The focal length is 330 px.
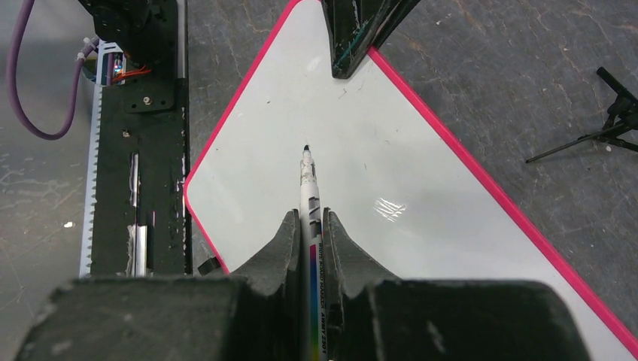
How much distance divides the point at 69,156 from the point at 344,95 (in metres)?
0.397

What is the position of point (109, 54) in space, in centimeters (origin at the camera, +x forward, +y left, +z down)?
(47.7, 30.8, -18.8)

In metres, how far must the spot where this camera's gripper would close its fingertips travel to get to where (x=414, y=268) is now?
0.118

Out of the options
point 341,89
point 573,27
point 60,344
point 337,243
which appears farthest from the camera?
point 573,27

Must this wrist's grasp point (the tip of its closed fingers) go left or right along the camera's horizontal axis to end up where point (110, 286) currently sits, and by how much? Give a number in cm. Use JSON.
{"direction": "left", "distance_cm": 2.0}

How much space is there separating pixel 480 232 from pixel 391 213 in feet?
0.195

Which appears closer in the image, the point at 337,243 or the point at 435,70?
the point at 337,243

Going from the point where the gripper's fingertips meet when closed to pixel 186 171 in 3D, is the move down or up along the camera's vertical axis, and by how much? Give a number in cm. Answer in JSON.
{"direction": "up", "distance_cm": 3.1}

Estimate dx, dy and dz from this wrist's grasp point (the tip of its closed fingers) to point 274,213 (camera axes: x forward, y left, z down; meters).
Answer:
(0.152, 0.038, 0.013)

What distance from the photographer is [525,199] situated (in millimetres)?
408

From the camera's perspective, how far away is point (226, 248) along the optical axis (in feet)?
1.175

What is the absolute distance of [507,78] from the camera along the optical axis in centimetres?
45.8

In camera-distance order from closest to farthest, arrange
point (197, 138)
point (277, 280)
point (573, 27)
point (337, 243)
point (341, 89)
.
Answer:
point (277, 280) < point (337, 243) < point (341, 89) < point (197, 138) < point (573, 27)

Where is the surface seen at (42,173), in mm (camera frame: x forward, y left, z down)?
(423, 360, -11)

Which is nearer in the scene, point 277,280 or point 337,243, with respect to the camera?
point 277,280

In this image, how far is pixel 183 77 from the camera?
463 millimetres

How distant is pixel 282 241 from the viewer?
0.337 feet

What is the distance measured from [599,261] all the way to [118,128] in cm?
63.1

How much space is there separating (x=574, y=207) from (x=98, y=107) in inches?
25.33

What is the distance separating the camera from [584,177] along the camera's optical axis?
16.34 inches

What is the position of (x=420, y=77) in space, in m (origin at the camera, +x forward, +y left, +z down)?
(0.460, -0.147, -0.148)

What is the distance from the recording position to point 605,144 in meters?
0.427

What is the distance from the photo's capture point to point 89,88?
45.9 cm

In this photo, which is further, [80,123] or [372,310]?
[80,123]

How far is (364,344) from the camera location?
0.032m

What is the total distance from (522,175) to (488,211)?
0.270 m

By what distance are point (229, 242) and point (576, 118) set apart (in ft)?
1.578
